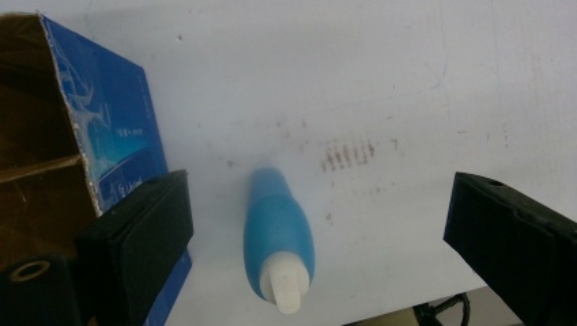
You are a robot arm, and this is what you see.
Prompt: How wide is the white cap, for grasping purposes?
Response: roughly 3.1 cm

Prompt: What's the z-distance of the bottle from the camera?
Response: It's about 20.8 cm away.

Prompt: Please estimate how far the white cap at pixel <285, 280> lies from the box at pixel <80, 147>.
Response: Best guess: 15.3 cm.

